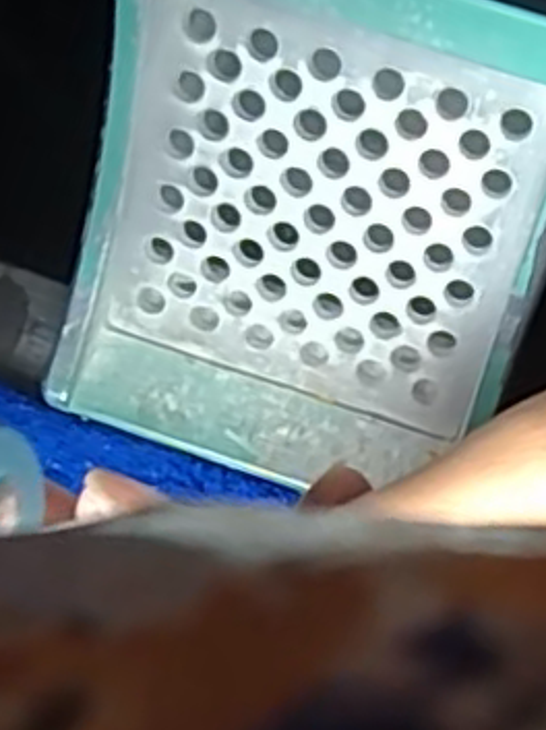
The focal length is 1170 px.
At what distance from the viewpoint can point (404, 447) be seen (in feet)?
0.656

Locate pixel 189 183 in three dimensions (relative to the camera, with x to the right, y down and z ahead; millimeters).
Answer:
(-14, -30, 190)

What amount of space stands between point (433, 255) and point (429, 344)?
16 mm

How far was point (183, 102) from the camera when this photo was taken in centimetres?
18.3

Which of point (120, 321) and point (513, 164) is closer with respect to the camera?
point (513, 164)

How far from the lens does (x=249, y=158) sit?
185mm

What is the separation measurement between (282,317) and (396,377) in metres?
0.022

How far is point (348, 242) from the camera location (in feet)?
0.616

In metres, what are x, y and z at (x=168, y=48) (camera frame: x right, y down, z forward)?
(-0.016, -0.049, 0.179)

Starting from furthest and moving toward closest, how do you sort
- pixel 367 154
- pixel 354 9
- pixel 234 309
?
pixel 234 309
pixel 367 154
pixel 354 9

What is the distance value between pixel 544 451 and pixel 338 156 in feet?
0.234

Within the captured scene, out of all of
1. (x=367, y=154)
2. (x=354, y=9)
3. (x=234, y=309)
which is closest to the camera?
(x=354, y=9)

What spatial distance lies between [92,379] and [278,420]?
3.3 cm

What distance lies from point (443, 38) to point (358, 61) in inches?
0.71

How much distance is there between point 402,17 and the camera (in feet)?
0.515

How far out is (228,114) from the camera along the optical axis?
0.596 ft

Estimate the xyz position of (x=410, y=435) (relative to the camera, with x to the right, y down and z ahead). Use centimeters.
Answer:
(2.4, 1.2, 20.1)

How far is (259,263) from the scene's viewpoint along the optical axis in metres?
0.195

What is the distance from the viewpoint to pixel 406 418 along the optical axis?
20.2 cm

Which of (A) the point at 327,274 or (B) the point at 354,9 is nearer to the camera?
(B) the point at 354,9

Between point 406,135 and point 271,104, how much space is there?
2.1 centimetres

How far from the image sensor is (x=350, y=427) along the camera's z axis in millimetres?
202

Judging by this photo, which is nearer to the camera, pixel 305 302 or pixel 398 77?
pixel 398 77
